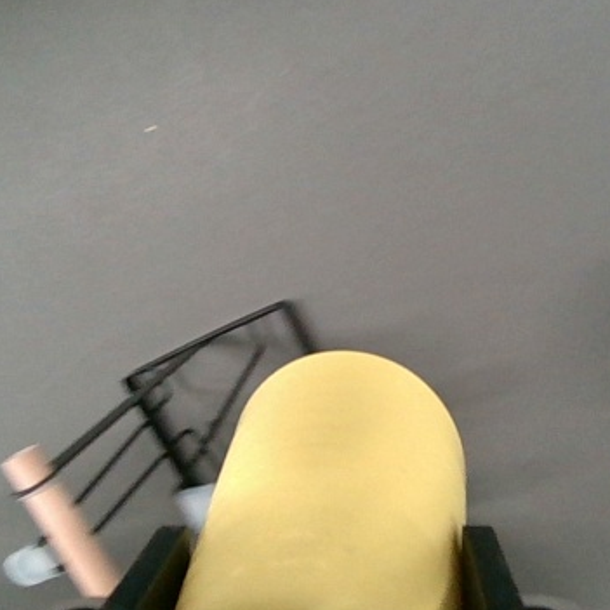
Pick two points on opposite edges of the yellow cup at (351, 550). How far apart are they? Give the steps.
True span ≈ 5.2 cm
Edges: (198, 545), (457, 554)
Apparent span = sqrt((457 - 198)^2 + (554 - 545)^2) = 259 px
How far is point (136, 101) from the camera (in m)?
0.393
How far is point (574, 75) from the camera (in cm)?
34.2
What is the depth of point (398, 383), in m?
0.169
